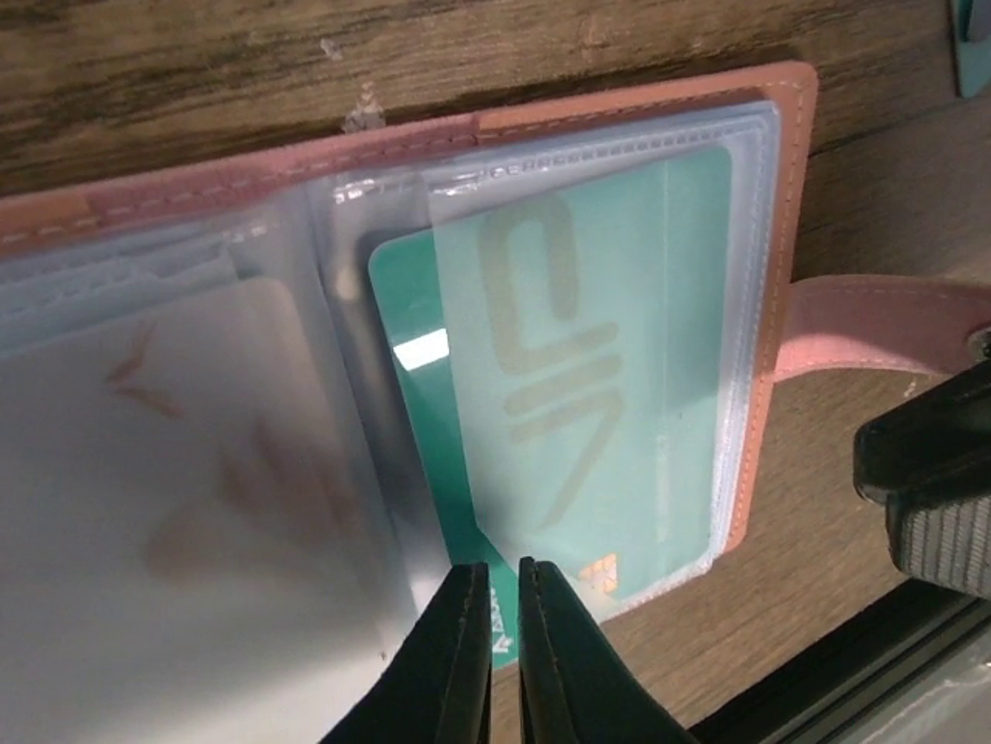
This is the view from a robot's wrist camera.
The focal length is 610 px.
What distance is the teal card near [552, 321] from the robot's fingertips? In millimeters, please. Leave out the unit.
=> 44
